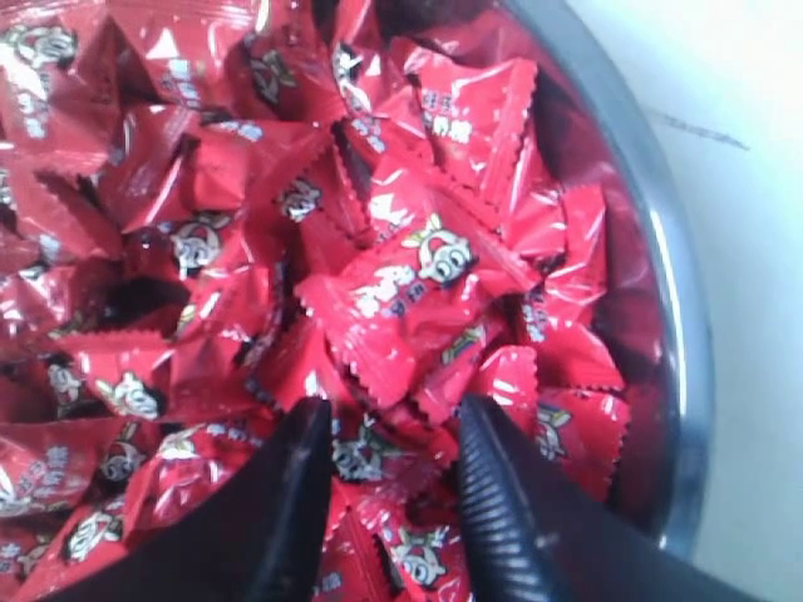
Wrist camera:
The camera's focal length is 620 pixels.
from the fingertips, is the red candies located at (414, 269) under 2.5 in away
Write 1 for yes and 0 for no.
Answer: 1
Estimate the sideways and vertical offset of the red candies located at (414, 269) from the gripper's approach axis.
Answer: right by 0.1 in; up by 1.2 in
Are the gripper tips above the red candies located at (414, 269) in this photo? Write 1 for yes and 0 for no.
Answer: 0
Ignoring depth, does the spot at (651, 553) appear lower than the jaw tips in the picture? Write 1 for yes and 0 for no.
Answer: 1
